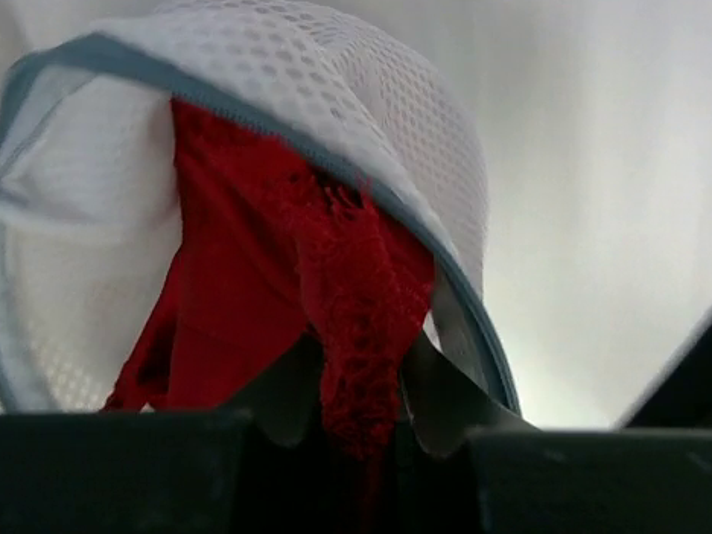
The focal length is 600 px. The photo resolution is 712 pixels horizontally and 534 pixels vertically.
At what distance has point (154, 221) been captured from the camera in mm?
188

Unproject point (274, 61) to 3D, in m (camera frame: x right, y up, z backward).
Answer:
(-0.017, 0.042, -0.121)

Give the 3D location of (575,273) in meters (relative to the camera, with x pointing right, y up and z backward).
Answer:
(0.117, -0.003, -0.315)

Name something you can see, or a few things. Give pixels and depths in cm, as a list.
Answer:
- laundry bag (323, 81): 12.1 cm

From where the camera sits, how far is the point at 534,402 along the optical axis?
342 mm

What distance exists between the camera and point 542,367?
33.4 cm

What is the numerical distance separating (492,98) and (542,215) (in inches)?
2.72

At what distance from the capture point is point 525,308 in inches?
12.13

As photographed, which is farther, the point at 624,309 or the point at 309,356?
the point at 624,309

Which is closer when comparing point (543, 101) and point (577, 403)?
point (543, 101)

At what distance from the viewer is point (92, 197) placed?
0.175 m

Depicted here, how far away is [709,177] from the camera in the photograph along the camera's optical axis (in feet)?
1.093

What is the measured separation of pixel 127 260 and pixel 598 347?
10.65 inches

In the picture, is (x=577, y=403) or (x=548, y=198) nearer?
(x=548, y=198)

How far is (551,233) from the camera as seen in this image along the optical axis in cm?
29.6

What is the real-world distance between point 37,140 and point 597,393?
1.086ft

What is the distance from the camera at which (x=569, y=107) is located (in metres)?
0.269

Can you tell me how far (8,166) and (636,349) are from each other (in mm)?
346
